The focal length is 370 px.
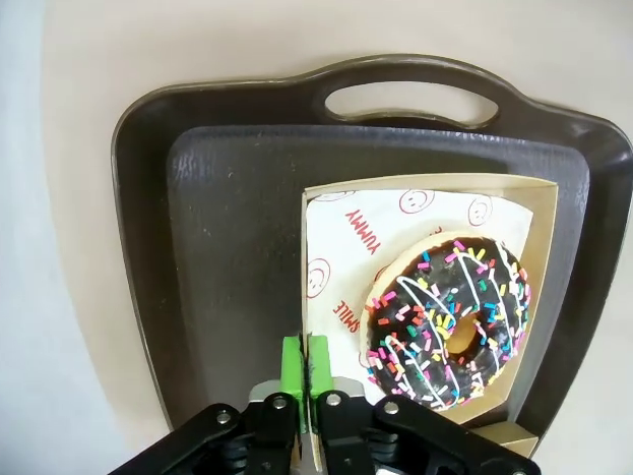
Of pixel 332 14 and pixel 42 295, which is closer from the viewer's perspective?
pixel 332 14

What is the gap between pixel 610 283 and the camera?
17.8 centimetres

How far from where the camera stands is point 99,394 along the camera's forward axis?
0.241m

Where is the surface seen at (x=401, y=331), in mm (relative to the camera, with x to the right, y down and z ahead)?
(38, 42, 158)

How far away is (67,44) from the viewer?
0.157m

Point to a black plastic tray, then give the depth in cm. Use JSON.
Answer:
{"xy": [227, 260], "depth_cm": 19.9}

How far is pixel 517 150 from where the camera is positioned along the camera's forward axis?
7.05 inches

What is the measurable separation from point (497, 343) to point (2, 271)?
33.6 centimetres

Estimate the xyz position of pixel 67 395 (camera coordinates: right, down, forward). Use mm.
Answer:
(-214, 134, 244)

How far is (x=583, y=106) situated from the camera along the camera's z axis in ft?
0.562

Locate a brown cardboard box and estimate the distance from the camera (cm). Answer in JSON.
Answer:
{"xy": [430, 181], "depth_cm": 15.6}

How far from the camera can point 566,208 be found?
0.190 metres

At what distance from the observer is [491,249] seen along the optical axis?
0.160 m

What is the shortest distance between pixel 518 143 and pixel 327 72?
11.4cm

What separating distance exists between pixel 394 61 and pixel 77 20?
178 millimetres

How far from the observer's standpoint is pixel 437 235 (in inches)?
6.27

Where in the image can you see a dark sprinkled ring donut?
(421, 341)

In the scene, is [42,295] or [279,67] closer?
[279,67]

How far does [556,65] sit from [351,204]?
152mm

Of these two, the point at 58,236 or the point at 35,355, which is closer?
the point at 58,236
